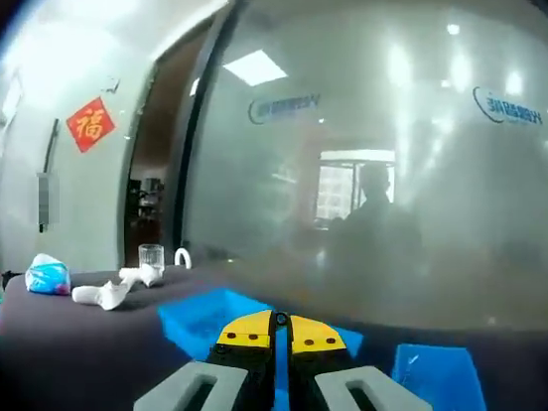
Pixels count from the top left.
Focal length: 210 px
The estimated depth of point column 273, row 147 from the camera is 57.4 cm.
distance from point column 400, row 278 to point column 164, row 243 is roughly 82.8 cm
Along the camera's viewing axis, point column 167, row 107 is 112.1 cm out.
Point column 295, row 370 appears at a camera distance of 5.8 cm.
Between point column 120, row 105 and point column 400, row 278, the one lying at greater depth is point column 120, row 105.
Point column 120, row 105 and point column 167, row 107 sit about 56.2 cm from each other.
